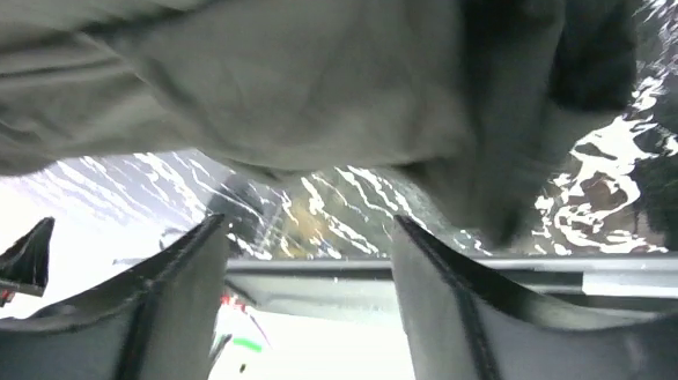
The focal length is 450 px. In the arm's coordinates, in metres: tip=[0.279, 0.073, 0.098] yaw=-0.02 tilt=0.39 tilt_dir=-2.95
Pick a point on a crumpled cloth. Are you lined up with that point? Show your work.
Crumpled cloth: at (284, 46)
Spot straight below the gripper: (364, 99)
Gap right in the picture ≈ -0.036 m
Gap up in the picture ≈ 0.013 m
Picture right, in the arm's axes = (cos(yaw), sin(yaw)) = (cos(-0.02), sin(-0.02)) = (1.000, -0.020)
Picture up, in the arm's axes = (-sin(yaw), cos(yaw)) = (0.020, 1.000)
Move = gap right * picture right + gap up * picture up = -0.036 * (1.000, -0.020) + 0.013 * (0.020, 1.000) = (-0.036, 0.014) m
Target = tip + move = (0.279, 0.073) + (-0.036, 0.014) = (0.243, 0.087) m
Distance to move = sqrt((-0.036)^2 + 0.014^2) = 0.039 m
Lined up (within 0.02 m)? 0.039 >= 0.02, so no
